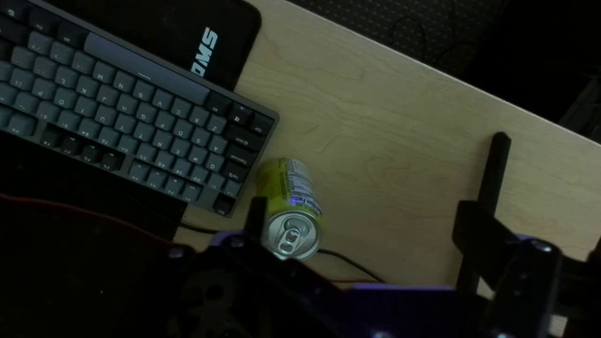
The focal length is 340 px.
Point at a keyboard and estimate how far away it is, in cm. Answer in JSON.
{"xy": [99, 101], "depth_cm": 34.6}
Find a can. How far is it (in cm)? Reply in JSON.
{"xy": [291, 237], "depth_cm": 31.1}
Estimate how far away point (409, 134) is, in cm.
41.2
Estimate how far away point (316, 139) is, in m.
0.406
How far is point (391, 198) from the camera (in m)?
0.439
